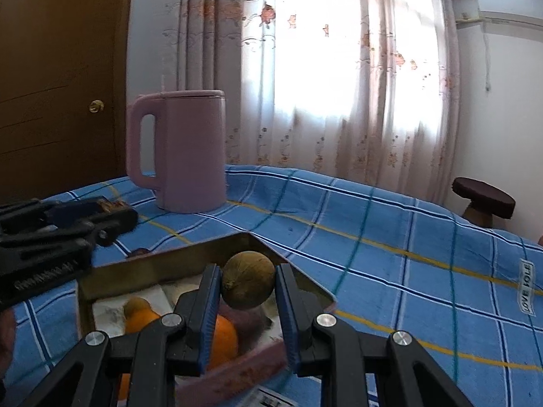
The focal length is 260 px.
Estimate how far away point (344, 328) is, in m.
0.07
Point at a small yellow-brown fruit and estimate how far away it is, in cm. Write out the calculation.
Pixel: (248, 274)
Edges: (247, 250), (247, 309)
Size in the image = 309 - 250 = 59 px
True size ≈ 2.7 cm
Distance from the camera = focal length * true size / size in the image = 260 * 2.7 / 59 = 11.9 cm
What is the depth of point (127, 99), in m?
0.94
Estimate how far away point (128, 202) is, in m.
0.46
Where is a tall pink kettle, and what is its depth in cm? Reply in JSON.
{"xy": [188, 182], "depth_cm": 43.3}
